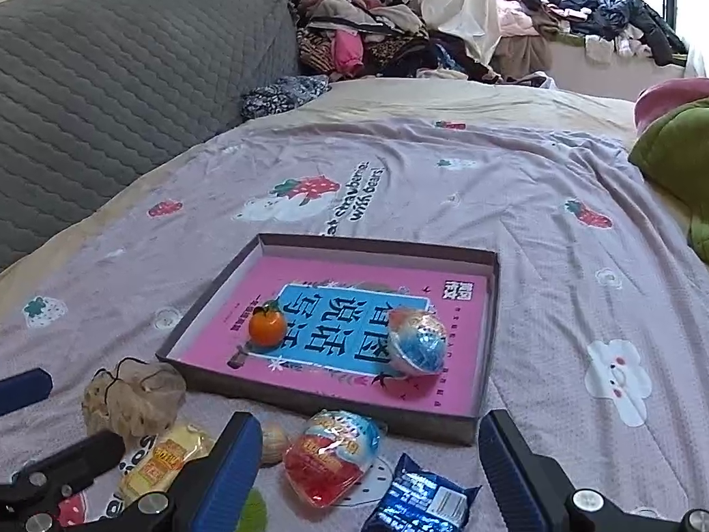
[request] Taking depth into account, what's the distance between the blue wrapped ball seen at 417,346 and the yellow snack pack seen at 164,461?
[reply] ~21.6 centimeters
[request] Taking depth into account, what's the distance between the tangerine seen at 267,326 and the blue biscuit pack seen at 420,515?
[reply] ~23.0 centimeters
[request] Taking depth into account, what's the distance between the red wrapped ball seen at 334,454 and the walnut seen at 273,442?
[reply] ~5.9 centimeters
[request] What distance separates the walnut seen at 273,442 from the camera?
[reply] Roughly 28.9 centimeters.
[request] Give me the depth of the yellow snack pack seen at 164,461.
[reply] It's roughly 27.5 centimeters from the lens.
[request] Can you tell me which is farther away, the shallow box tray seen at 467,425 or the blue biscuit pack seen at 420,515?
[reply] The farther one is the shallow box tray.
